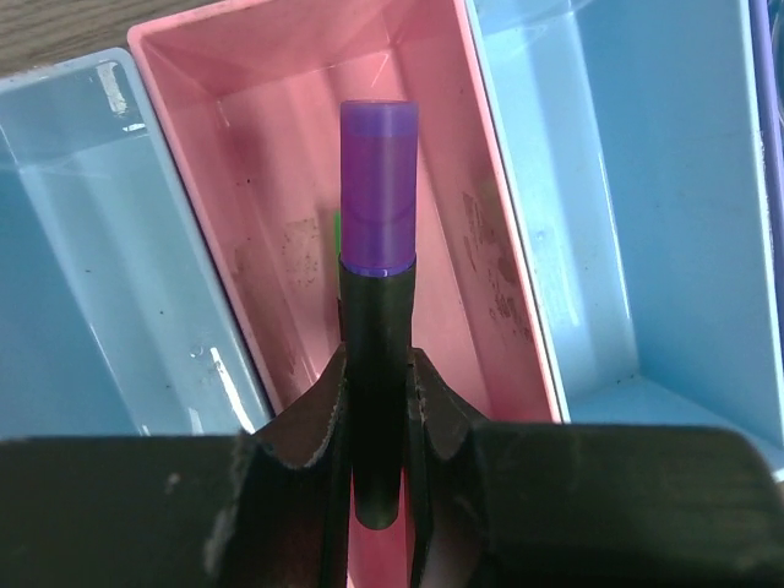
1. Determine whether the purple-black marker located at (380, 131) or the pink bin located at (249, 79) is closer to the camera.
purple-black marker
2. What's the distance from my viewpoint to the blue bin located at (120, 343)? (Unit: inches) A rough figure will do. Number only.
7
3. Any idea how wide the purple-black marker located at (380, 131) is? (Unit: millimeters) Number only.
14
